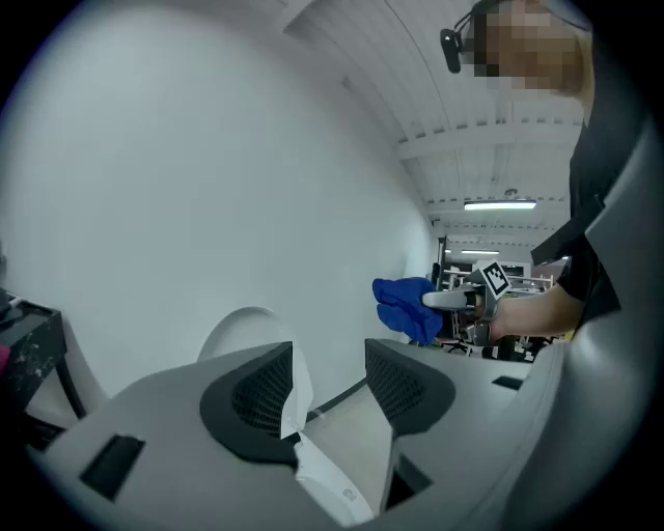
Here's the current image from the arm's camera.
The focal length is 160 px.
**what's the real distance the point at (462, 168) to the point seen at (245, 329)**
2825 millimetres

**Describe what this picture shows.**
A fisheye view past two grey and black gripper fingers shows a white wall, a white ceiling with strip lights, and a person in dark clothes on the right using a gripper device with a square marker to hold a blue cloth.

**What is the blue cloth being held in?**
The blue cloth is in the jaws of a gripper device that the person is holding.

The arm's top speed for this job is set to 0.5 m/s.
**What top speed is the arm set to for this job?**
The arm's top speed is set to 0.5 m/s.

**how much farther is the point at (422, 227) compared to the point at (251, 252)**
1824 millimetres

